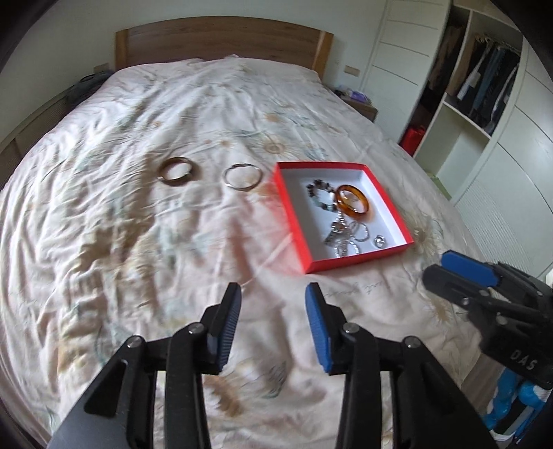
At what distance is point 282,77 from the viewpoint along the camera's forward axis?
1.129 meters

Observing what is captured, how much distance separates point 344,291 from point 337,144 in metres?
0.432

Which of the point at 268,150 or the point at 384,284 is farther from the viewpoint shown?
the point at 268,150

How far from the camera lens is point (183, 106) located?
1.855 ft

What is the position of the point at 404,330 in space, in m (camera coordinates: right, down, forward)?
(0.187, 0.141, 0.239)

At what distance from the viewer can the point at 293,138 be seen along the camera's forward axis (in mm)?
524

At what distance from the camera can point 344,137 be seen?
1.932 ft

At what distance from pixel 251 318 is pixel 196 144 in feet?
1.277

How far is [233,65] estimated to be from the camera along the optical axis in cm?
103.6

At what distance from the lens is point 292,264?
301 mm

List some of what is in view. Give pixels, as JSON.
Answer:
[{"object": "open wardrobe", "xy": [484, 79]}]

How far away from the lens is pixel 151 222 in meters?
0.296

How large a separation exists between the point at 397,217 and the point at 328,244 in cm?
15.3

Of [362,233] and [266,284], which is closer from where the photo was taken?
[266,284]

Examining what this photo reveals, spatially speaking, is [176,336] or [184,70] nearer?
[176,336]

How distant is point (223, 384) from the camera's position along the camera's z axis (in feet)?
0.549

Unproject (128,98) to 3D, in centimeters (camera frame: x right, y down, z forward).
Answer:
(-67.9, -62.6, 66.4)

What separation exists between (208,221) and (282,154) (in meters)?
0.243
